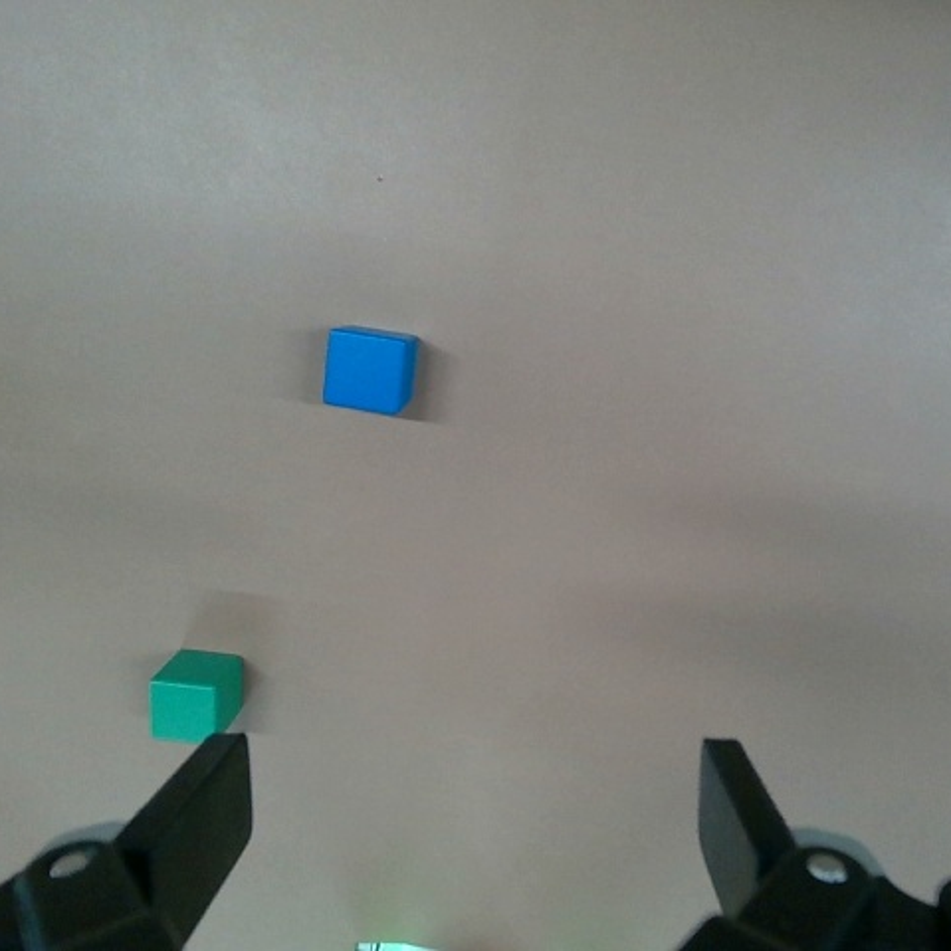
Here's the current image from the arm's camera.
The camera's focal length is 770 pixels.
camera to the blue block near (367, 361) distance pls

48.7 cm

What lateral and vertical jog brings the TCP onto the line toward the blue block near (367, 361)?

left 9.2 cm and up 9.6 cm

